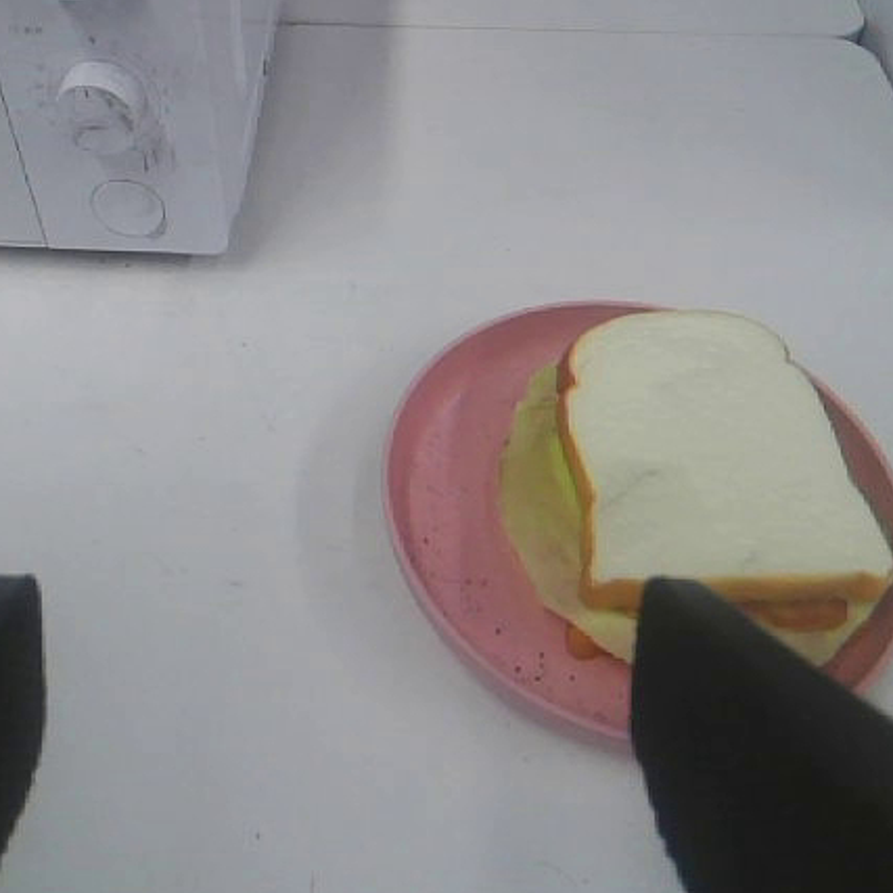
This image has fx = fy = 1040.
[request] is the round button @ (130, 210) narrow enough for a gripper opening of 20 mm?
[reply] No
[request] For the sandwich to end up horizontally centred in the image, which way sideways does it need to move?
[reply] Left
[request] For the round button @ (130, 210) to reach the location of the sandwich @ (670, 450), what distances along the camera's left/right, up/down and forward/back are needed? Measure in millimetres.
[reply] 230 mm to the right, then 110 mm down, then 108 mm back
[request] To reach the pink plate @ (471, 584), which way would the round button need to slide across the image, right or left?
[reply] Right
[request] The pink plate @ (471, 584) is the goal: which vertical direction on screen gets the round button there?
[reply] Down
